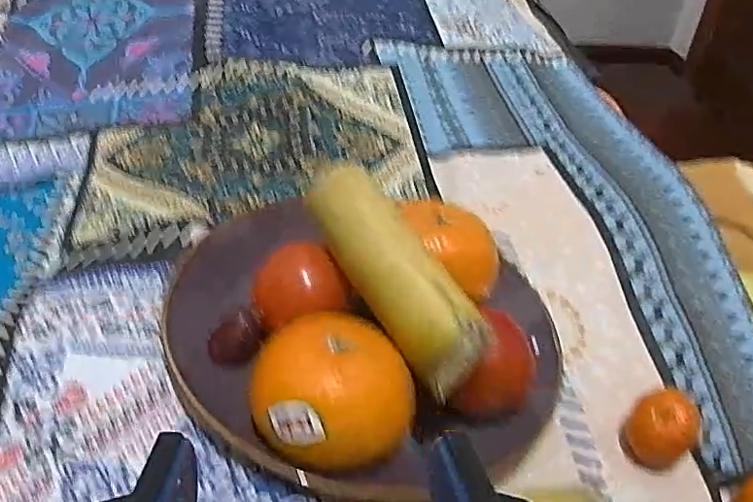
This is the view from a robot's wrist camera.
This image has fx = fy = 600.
**Question:** If the smaller red tomato at 496,389 rolls and bumps the large round orange at 333,398, does the large round orange at 333,398 get pushed right or left as the camera sees it?
**Answer:** left

**Question:** Tap the smaller red tomato at 496,389 on its left side, camera view. Does the smaller red tomato at 496,389 end up closer or farther, relative to the large round orange at 333,398?
**Answer:** farther

